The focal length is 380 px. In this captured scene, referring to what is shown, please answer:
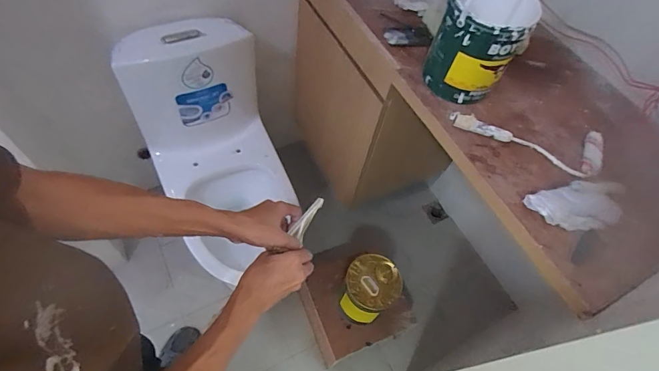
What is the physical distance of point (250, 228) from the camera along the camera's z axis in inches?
21.12

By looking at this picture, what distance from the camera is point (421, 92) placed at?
0.83 m

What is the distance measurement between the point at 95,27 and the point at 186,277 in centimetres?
86.0

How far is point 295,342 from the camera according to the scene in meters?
1.32

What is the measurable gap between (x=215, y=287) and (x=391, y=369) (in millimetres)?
684

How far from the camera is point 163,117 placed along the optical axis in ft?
3.60

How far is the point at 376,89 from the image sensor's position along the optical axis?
3.146ft

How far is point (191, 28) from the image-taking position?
3.309ft

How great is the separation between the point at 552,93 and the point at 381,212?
846 mm

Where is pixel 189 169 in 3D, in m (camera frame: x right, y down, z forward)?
(-0.455, -0.052, 1.228)

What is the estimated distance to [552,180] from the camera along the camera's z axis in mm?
738

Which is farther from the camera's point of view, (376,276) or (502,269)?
(502,269)

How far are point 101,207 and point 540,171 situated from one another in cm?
75.1

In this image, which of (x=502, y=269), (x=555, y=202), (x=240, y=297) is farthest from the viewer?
(x=502, y=269)

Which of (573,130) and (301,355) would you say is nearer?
(573,130)

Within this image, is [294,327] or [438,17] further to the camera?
[294,327]

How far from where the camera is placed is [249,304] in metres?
0.49

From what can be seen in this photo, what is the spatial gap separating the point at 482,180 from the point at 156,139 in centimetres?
94.7

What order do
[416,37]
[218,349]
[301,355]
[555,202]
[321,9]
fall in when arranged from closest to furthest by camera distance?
[218,349] → [555,202] → [416,37] → [321,9] → [301,355]

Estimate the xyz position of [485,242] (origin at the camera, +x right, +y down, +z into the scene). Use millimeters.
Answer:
(671, 247, 1626)

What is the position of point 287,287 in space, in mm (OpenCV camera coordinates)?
(-60, 144, 532)

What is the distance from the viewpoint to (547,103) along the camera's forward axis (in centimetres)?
85.6

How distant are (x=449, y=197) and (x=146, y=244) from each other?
1240mm
